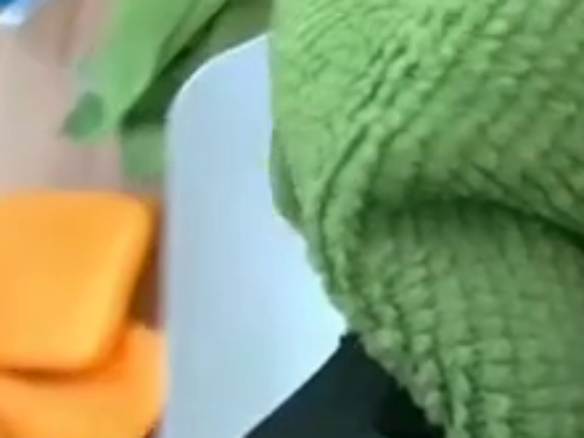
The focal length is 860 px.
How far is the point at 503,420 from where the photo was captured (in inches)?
2.44

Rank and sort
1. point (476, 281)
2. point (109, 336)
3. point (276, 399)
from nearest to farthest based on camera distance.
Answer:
1. point (476, 281)
2. point (276, 399)
3. point (109, 336)

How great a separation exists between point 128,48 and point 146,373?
0.17 meters

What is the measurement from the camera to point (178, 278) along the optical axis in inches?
13.21

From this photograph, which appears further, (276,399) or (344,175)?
(276,399)

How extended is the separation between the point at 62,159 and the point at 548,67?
0.51 metres

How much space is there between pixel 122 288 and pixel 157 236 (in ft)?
0.14

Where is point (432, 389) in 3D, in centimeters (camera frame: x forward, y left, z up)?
(6.6, -1.1, -1.3)

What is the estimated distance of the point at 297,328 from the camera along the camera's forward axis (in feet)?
1.26

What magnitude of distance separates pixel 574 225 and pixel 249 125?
32.0cm

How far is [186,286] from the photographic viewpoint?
337mm

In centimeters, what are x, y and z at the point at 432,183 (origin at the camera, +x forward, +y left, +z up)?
(7.4, -1.2, 0.3)

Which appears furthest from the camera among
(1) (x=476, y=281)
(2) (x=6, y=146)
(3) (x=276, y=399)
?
(2) (x=6, y=146)

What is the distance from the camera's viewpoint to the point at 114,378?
419 mm

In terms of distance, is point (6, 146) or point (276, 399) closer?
point (276, 399)

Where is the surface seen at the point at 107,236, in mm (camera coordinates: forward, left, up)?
(456, 92, -8)

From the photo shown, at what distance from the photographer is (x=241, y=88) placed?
38.0 cm

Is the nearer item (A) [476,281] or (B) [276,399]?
(A) [476,281]

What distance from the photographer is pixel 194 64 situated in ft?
1.48

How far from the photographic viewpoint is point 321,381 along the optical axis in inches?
2.76

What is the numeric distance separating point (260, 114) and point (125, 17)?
11.8 centimetres

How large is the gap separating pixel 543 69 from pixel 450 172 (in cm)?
1.2

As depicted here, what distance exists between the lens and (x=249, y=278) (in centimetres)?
37.4
